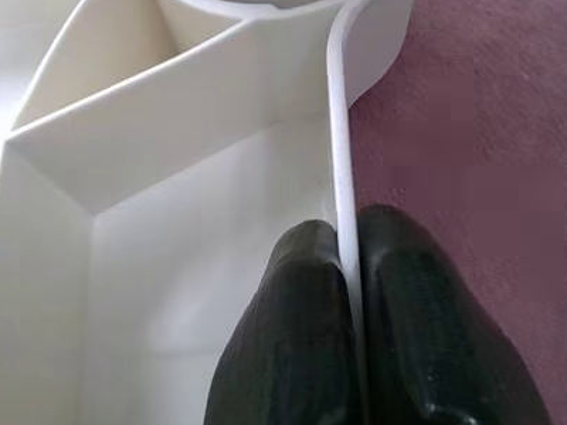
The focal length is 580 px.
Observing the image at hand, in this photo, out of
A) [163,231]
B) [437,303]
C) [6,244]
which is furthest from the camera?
[163,231]

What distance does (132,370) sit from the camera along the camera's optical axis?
13.9cm

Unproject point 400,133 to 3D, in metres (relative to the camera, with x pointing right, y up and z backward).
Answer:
(0.030, 0.020, -0.146)

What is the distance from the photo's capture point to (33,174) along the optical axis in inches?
5.19

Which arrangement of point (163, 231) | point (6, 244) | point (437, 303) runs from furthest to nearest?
point (163, 231) → point (6, 244) → point (437, 303)

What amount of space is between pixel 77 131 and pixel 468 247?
0.301ft

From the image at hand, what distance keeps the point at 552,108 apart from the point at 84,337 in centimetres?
13.1

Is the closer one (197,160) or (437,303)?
(437,303)

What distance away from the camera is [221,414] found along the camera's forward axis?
6.2cm

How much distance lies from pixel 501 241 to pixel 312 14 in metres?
0.067

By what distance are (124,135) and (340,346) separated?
89 millimetres

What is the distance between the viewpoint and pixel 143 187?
155 millimetres

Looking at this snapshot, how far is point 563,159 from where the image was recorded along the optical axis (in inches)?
5.42

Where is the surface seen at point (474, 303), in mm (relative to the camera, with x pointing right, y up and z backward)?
(22, -11, -67)

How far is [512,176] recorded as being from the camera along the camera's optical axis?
0.138 m

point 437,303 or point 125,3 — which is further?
point 125,3

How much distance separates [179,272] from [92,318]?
24 mm

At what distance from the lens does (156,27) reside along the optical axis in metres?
0.154

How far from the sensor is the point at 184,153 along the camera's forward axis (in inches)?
5.88

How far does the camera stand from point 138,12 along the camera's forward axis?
147 mm

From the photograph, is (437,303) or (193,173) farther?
(193,173)

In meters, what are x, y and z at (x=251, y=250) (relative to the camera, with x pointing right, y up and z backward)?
(-0.008, -0.009, -0.143)
